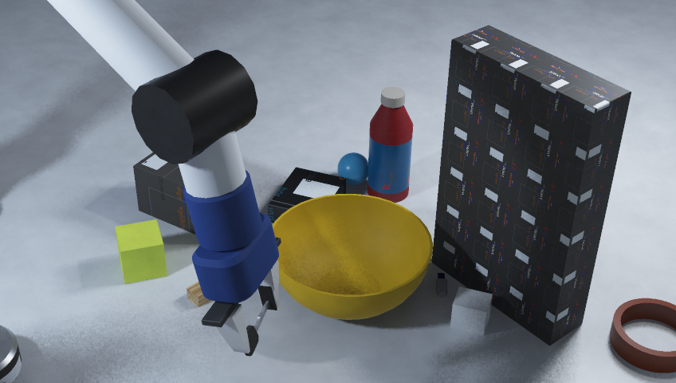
In this photo, of the ball @ (353, 168) and the key @ (253, 329), the one closer to the camera is the key.
From the viewpoint of this photo, the bowl @ (351, 254) is one hundred seventeen centimetres away.
Of point (569, 57) and the block @ (141, 251), the one with the larger depth is point (569, 57).
The camera is separated from point (243, 158) by one hundred thirty-five centimetres.
